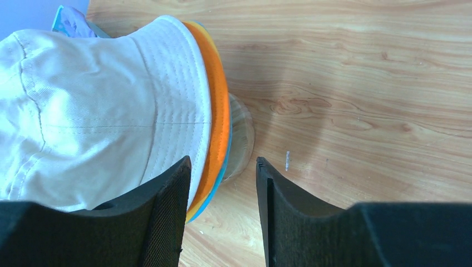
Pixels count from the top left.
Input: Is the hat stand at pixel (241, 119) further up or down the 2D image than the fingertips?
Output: up
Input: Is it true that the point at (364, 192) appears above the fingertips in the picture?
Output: no
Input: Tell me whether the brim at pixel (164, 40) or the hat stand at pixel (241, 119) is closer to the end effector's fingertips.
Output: the brim
